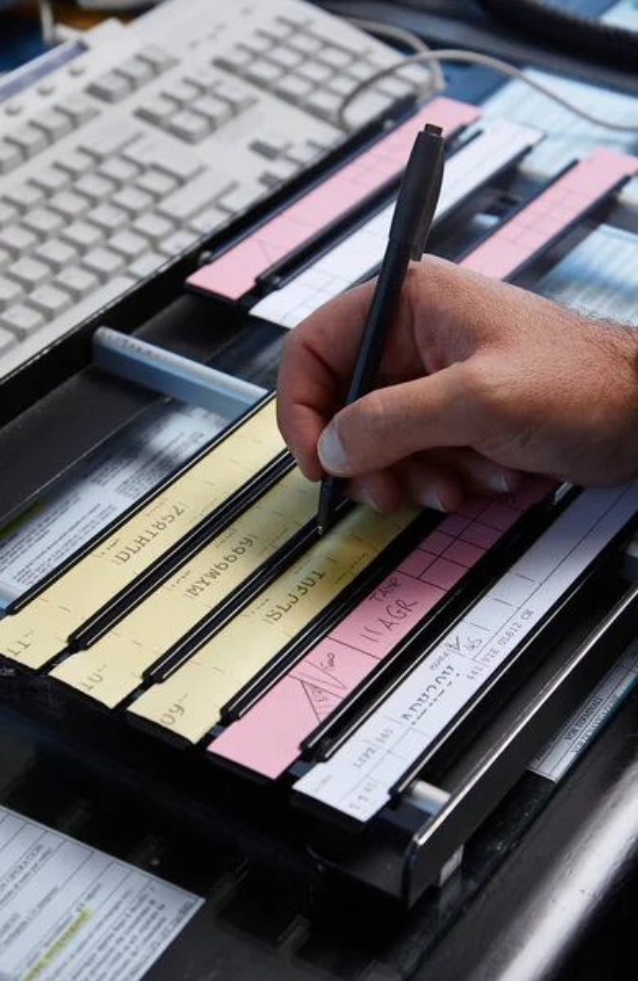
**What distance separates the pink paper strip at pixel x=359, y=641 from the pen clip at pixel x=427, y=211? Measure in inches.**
Around 5.9 inches.

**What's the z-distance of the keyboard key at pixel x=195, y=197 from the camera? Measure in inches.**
Roughly 35.9 inches from the viewpoint.

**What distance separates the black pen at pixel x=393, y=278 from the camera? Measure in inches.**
It's roughly 29.9 inches from the lens.

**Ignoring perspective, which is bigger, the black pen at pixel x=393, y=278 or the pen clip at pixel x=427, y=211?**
Looks like the black pen.

